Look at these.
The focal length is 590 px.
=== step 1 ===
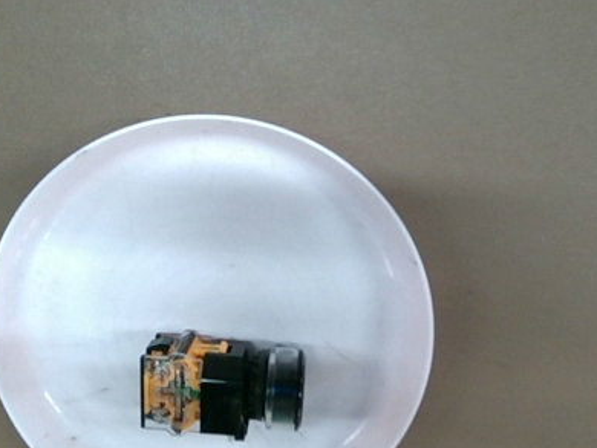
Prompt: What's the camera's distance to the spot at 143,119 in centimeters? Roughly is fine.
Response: 24 cm

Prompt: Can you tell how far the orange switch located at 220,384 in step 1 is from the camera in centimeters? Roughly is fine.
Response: 23 cm

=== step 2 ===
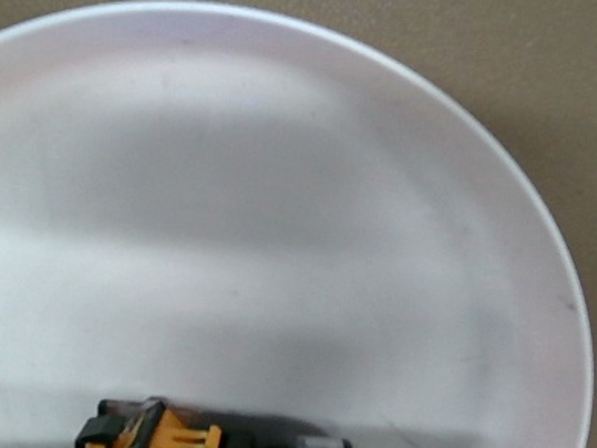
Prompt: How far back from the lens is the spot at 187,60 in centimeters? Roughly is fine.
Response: 12 cm

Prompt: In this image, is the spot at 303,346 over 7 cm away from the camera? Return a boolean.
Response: True

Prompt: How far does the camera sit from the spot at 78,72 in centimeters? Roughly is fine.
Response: 12 cm

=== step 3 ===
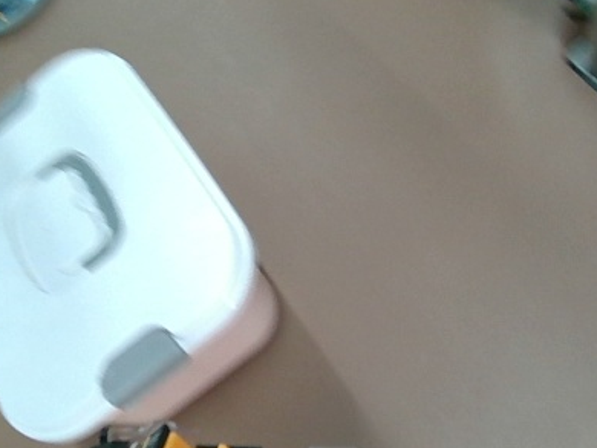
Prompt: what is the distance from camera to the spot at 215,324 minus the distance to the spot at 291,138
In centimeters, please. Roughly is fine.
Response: -23 cm

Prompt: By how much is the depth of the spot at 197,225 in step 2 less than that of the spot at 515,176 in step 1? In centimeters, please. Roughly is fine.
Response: 11 cm

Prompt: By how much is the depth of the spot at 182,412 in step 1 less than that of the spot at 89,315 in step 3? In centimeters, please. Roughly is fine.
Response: 21 cm

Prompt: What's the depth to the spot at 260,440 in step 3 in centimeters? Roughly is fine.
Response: 52 cm

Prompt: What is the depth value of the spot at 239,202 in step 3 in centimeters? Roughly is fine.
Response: 63 cm

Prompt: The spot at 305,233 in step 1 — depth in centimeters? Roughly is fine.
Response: 25 cm

